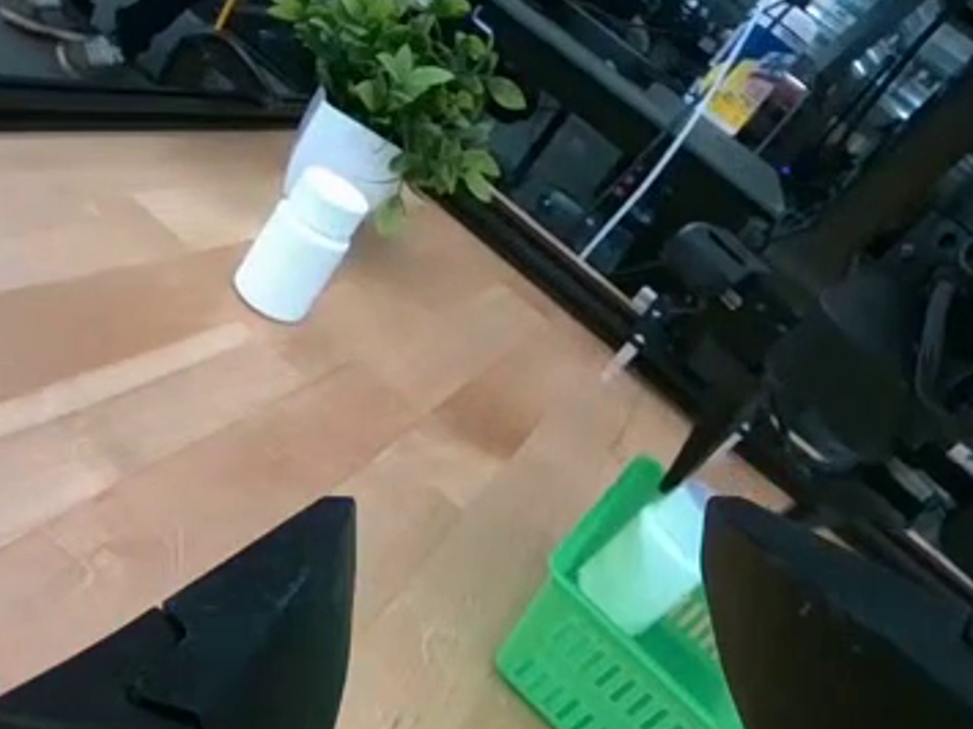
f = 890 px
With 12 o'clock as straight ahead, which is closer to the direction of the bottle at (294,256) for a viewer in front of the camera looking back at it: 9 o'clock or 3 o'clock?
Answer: 3 o'clock
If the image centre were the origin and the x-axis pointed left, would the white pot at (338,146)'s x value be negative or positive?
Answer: Positive
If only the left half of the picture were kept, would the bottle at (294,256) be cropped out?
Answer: No
